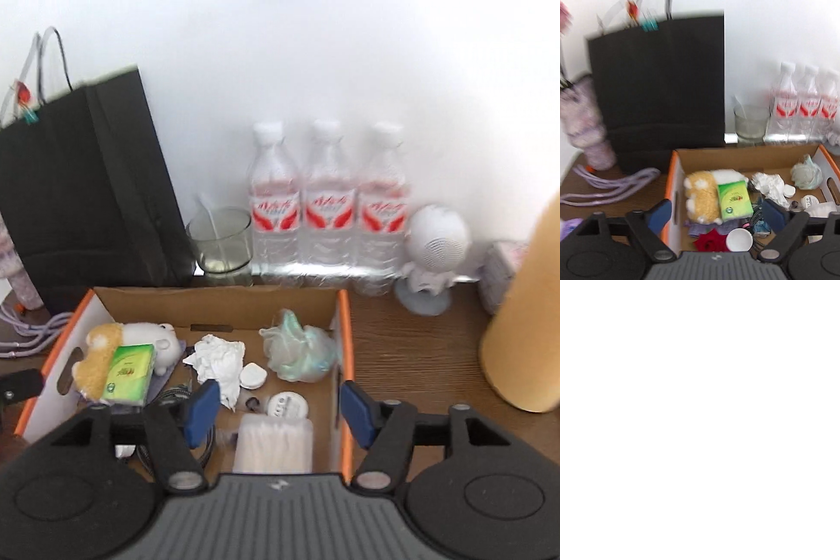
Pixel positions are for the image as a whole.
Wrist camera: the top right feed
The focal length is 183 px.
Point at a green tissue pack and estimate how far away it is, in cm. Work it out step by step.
Location: (735, 198)
Edges: (719, 204), (749, 197)
Size in the image = sqrt((749 - 719)**2 + (204 - 197)**2) = 31 px
Actual size ~ 5.0 cm
Depth = focal length * actual size / size in the image = 183 * 5.0 / 31 = 29.5 cm
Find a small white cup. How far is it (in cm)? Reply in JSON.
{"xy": [739, 240], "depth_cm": 25.7}
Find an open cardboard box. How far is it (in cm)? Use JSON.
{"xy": [791, 154], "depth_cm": 37.7}
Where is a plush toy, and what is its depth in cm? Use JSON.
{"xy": [703, 196], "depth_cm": 29.4}
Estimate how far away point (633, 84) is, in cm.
27.9
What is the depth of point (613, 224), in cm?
8.2
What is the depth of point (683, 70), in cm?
26.8
